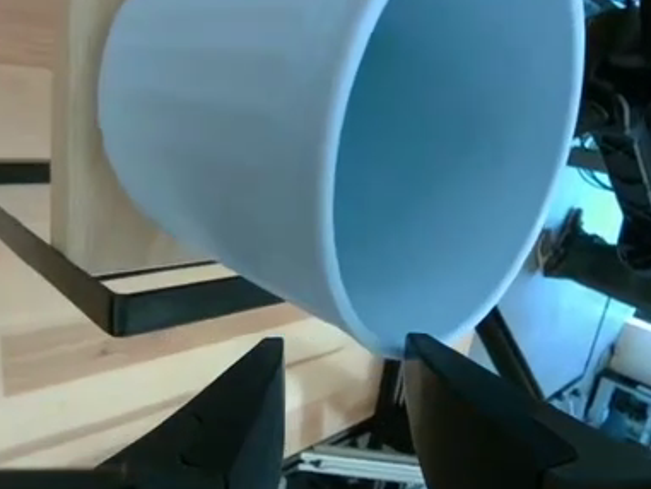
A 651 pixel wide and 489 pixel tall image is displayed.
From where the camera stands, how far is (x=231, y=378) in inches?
3.26

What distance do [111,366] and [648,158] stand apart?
0.42 meters

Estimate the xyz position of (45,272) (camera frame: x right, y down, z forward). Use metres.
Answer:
(-0.081, 0.008, 0.154)

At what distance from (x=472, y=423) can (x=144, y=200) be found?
99 mm

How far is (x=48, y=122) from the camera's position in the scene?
0.887 feet

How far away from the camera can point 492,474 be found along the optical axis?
0.07 m

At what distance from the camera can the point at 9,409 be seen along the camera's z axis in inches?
11.65

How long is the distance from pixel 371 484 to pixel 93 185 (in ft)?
1.92

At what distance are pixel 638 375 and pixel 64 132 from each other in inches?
174.65

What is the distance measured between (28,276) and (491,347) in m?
0.39

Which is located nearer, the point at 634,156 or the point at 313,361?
the point at 634,156

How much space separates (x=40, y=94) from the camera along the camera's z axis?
10.37 inches

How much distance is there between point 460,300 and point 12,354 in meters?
0.26

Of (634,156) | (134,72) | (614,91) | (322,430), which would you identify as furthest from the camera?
(322,430)

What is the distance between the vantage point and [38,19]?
0.834ft

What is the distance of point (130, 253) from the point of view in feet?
0.53

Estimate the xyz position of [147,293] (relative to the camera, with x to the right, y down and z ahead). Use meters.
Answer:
(-0.043, 0.012, 0.132)

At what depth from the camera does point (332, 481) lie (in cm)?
66.7

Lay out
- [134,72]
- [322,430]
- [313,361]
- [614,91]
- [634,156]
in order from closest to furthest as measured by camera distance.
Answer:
[134,72]
[614,91]
[634,156]
[313,361]
[322,430]

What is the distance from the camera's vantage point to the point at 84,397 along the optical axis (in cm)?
33.0

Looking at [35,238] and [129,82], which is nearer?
[129,82]

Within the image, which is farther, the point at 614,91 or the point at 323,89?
the point at 614,91

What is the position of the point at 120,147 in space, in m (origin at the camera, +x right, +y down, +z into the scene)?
(-0.051, -0.024, 0.135)
